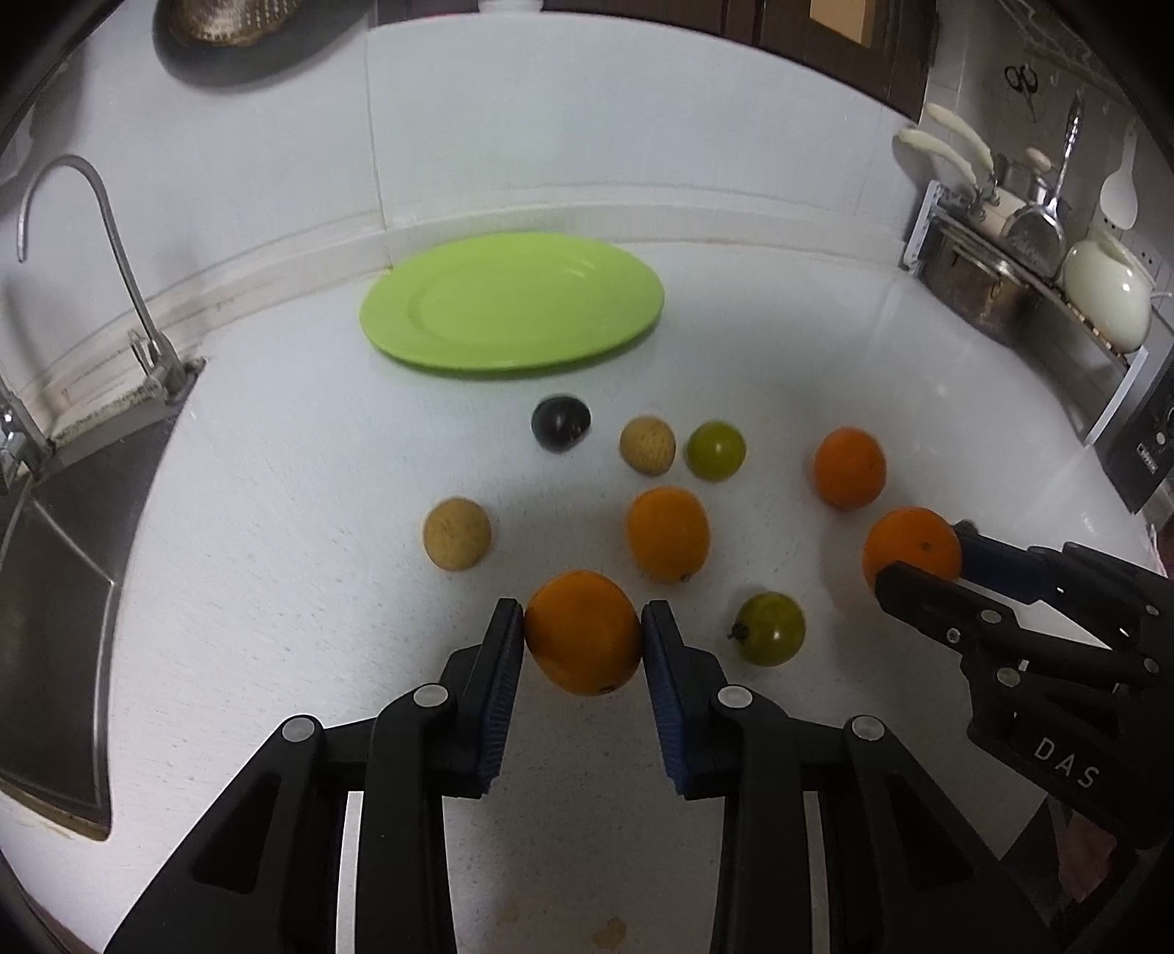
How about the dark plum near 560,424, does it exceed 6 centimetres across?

nope

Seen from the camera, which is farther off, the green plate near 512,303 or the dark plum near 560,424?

the green plate

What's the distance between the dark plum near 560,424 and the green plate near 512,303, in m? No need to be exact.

0.15 metres

